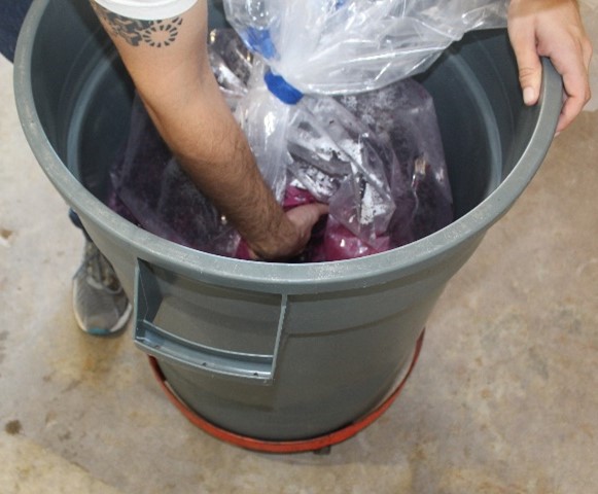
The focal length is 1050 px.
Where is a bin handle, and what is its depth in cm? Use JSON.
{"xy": [196, 350], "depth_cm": 132.4}
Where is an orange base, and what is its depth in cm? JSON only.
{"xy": [283, 444], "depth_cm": 175.6}
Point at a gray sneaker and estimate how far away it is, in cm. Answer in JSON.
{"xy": [99, 295], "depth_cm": 195.1}
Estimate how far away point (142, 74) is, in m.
1.220
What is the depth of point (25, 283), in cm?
200.9
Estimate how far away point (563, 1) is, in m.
1.354
